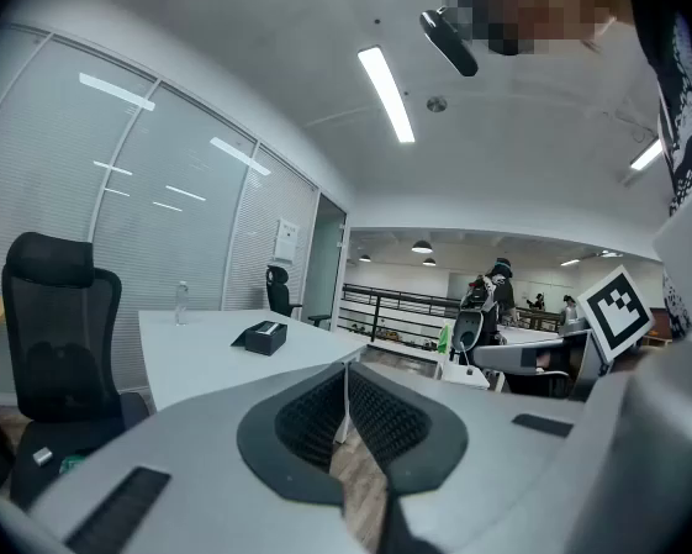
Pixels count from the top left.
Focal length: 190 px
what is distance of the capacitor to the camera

I can't answer that: there isn't a capacitor in the photo.

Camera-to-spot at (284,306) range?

1.56 m

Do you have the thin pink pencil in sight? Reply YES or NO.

NO

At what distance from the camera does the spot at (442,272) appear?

4.47 m

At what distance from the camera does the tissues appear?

0.80 m

